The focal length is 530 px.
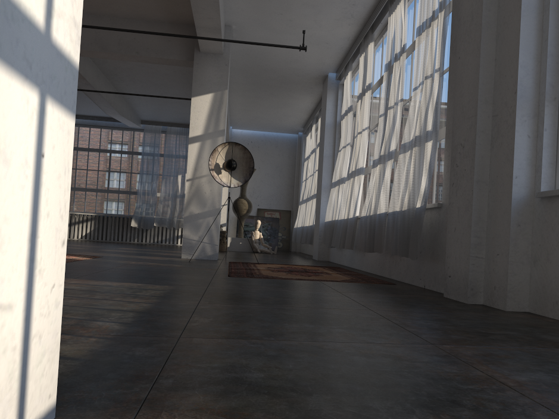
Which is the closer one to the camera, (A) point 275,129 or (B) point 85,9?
(B) point 85,9

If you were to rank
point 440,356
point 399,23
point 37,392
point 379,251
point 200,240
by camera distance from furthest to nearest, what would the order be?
point 200,240 → point 399,23 → point 379,251 → point 440,356 → point 37,392

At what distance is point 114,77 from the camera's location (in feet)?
41.8

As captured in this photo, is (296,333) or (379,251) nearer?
(296,333)

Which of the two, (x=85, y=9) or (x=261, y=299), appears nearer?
(x=261, y=299)

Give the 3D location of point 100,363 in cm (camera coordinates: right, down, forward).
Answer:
(-57, 50, 171)

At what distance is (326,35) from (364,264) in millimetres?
4058

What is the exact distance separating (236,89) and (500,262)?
33.1ft

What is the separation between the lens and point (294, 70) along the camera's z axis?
1121cm

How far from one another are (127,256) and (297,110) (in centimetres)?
774

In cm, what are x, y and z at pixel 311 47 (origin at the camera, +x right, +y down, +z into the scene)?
(59, -298, 980)

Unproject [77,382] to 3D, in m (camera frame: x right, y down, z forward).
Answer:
(-0.56, 0.48, 1.49)

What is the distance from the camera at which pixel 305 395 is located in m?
1.45

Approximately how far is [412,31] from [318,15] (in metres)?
2.09

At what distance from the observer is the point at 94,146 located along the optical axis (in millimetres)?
17556

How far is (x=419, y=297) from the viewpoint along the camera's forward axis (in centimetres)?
437

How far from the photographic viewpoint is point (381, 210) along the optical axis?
258 inches

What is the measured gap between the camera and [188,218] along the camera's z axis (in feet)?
29.1

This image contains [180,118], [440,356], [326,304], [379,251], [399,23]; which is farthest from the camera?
[180,118]

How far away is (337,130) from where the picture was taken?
441 inches

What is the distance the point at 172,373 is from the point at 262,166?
16.5 meters

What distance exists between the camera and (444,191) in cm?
500

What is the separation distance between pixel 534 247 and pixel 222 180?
5.55m
